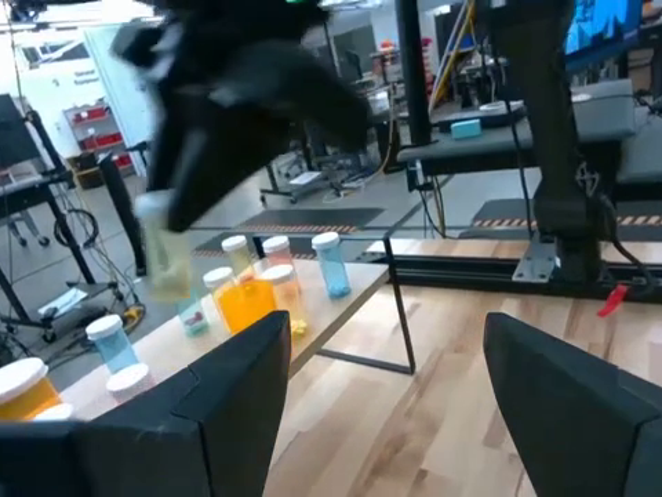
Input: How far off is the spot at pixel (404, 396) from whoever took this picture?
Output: 50.2 cm.
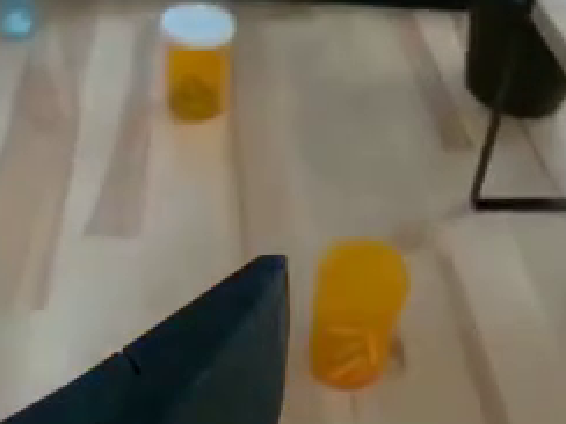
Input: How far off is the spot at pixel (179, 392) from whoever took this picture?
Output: 6.9 cm.
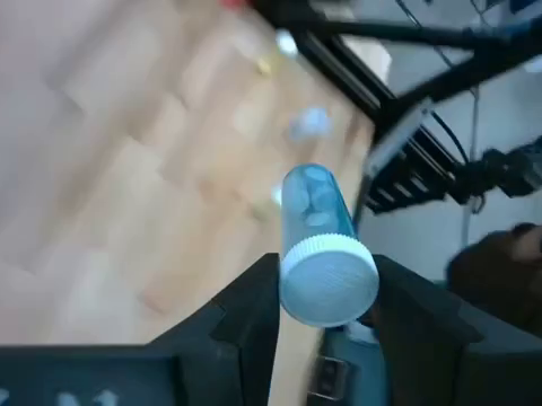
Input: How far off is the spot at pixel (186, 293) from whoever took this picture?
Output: 38.0 cm.
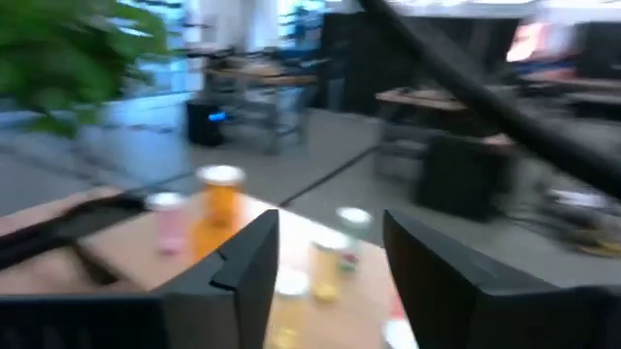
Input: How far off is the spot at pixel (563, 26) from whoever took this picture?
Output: 302.1 cm.
